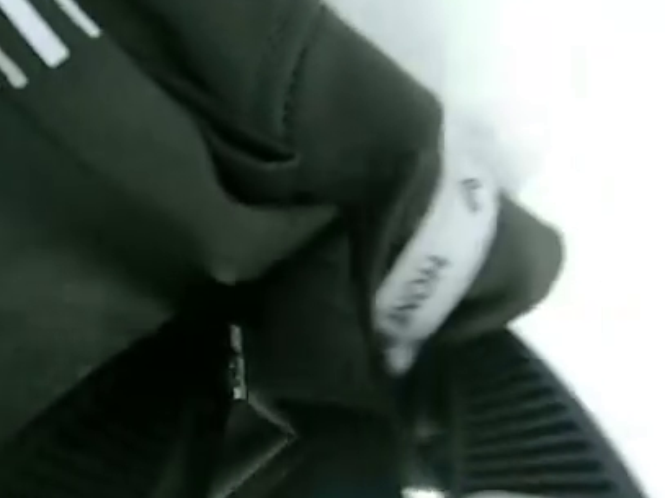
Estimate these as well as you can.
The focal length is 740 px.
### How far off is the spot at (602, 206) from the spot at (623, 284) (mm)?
About 16mm

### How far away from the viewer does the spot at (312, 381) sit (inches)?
About 4.5in

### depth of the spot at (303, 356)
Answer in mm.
About 115mm

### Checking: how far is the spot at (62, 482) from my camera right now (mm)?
About 85mm

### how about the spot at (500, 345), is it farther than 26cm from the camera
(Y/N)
N

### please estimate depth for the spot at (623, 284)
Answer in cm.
About 13.0cm

